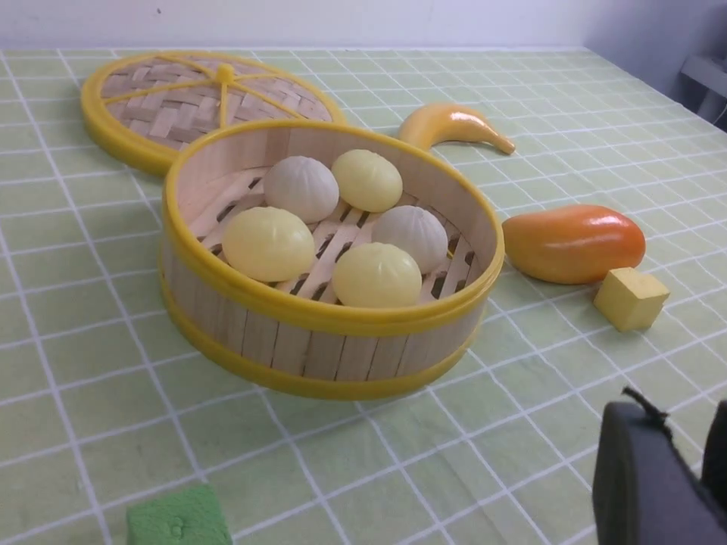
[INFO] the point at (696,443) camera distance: 43.2 centimeters
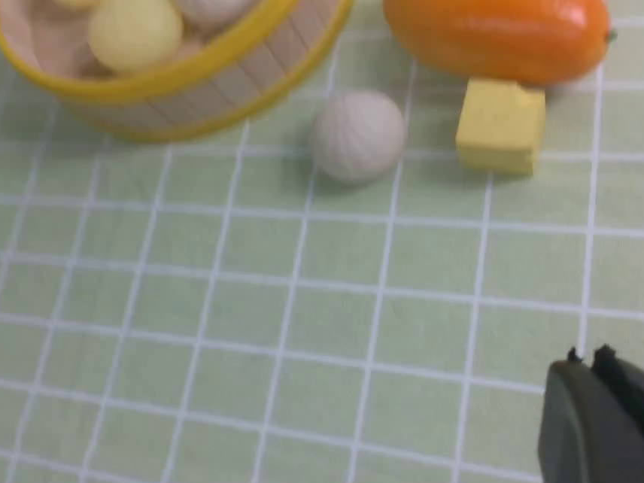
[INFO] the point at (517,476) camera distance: 30.1 centimeters
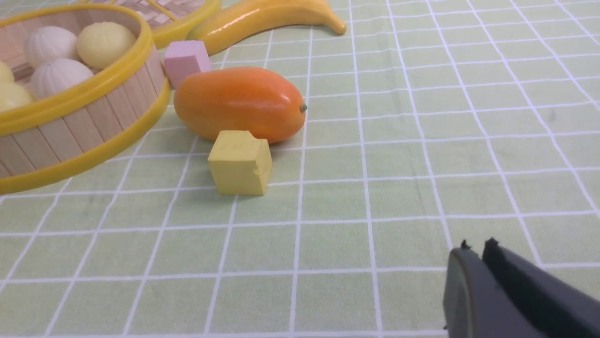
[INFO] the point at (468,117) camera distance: 34.9 centimeters
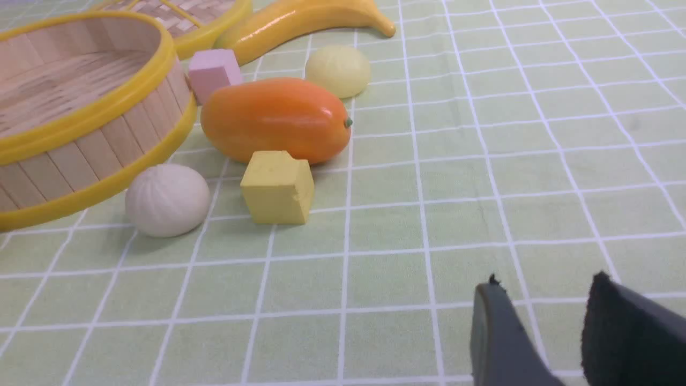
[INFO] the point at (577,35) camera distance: 43.0 centimeters
